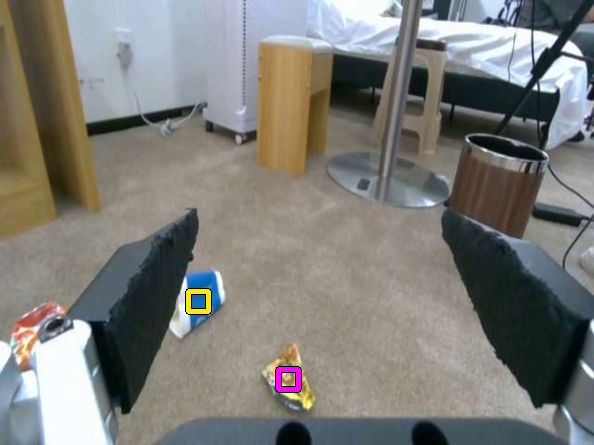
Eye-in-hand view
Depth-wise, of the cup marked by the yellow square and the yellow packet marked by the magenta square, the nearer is the yellow packet.
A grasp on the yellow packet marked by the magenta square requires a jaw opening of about 63 millimetres.
